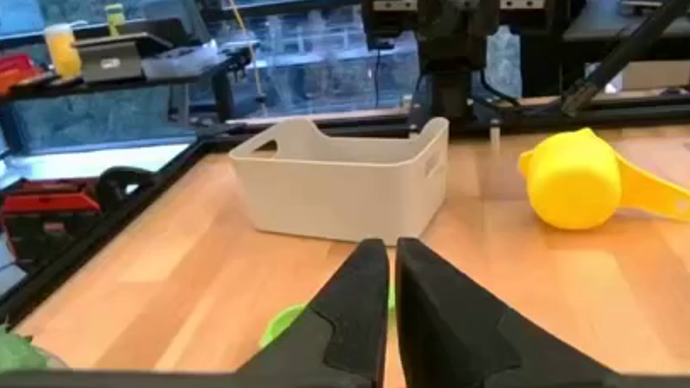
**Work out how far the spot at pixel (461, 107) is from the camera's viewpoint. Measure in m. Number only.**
0.734

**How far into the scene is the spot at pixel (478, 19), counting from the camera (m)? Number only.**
0.523

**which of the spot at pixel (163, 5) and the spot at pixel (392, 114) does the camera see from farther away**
spot at pixel (163, 5)

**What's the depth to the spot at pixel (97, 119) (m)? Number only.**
3.643

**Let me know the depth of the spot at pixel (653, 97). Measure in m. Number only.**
0.739

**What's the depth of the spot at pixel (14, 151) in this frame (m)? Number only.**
3.767

